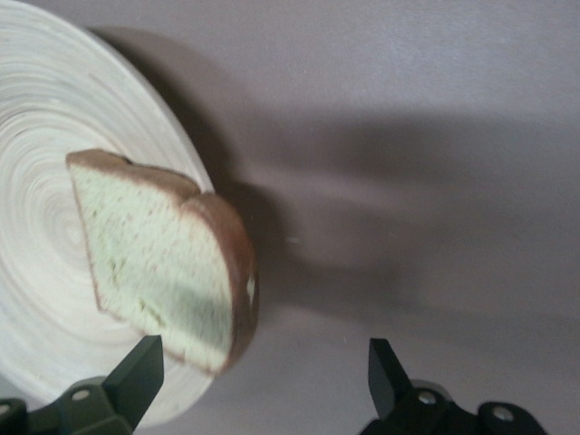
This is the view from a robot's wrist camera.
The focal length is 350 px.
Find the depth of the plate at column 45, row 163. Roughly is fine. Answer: Approximately 25 cm.
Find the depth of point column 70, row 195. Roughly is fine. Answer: Approximately 26 cm.
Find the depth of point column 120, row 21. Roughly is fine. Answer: Approximately 22 cm.
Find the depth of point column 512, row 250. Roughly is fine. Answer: Approximately 18 cm.
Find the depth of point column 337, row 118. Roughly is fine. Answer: Approximately 19 cm.
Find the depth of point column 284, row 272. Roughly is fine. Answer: Approximately 23 cm.
